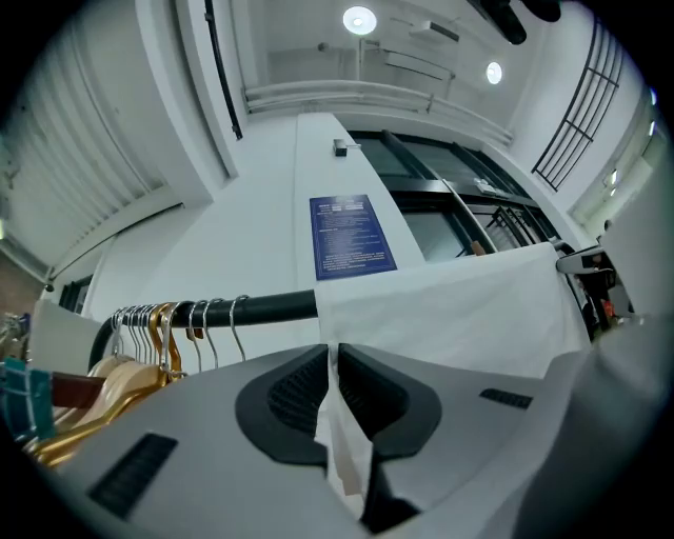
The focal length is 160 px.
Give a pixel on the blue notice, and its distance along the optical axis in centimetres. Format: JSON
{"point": [351, 234], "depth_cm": 64.6}
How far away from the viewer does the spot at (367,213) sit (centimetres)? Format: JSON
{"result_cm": 71.5}
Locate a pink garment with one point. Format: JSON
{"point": null}
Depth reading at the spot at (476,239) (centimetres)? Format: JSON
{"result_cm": 112.4}
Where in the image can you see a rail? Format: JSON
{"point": [264, 306]}
